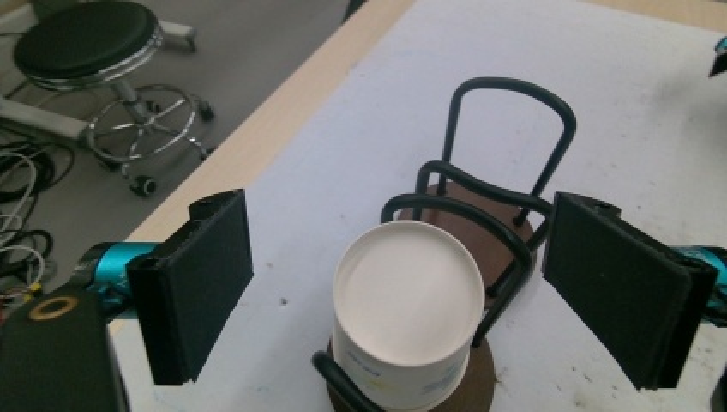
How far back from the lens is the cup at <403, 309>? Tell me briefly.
Looks like 12.7 cm.

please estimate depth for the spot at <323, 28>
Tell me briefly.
Around 152.7 cm.

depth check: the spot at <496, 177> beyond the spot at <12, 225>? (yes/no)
no

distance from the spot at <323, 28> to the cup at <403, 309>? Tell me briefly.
Somewhere around 160.5 cm.

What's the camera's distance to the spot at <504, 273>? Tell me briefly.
That's 23.1 cm.

